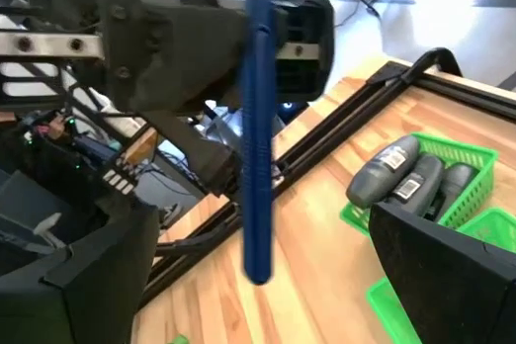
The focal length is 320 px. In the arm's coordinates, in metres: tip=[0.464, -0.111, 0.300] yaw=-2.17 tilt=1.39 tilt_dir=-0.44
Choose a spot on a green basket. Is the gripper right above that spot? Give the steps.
Green basket: pixel (457, 152)
Spot straight below the gripper: (272, 221)
Error right in the picture ~ 0.100 m
Error up in the picture ~ 0.235 m
Picture right, in the arm's axes = (cos(yaw), sin(yaw)) = (cos(-2.17), sin(-2.17)) = (-0.564, -0.826)
Picture up, in the arm's axes = (-sin(yaw), cos(yaw)) = (0.826, -0.564)
Move = error right * picture right + error up * picture up = 0.100 * (-0.564, -0.826) + 0.235 * (0.826, -0.564) = (0.138, -0.215) m
Goal = tip + move = (0.464, -0.111) + (0.138, -0.215) = (0.602, -0.326) m
Distance to move = sqrt(0.138**2 + (-0.215)**2) = 0.255 m
Lined up (within 0.02 m)? 0.255 >= 0.02, so no
